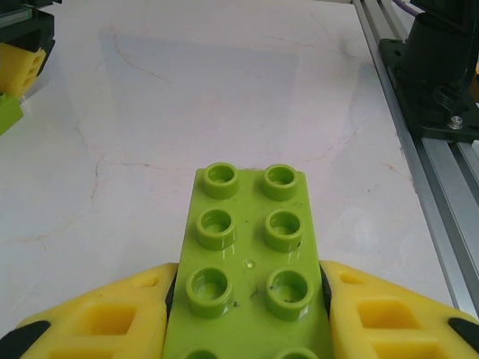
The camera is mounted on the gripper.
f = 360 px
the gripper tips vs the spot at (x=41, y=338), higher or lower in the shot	Higher.
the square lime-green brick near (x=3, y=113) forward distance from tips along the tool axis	18.5 cm.
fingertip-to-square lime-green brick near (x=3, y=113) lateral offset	18.7 cm to the left.
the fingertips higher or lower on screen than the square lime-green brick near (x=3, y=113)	Lower.
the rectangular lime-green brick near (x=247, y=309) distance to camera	7.0 cm.
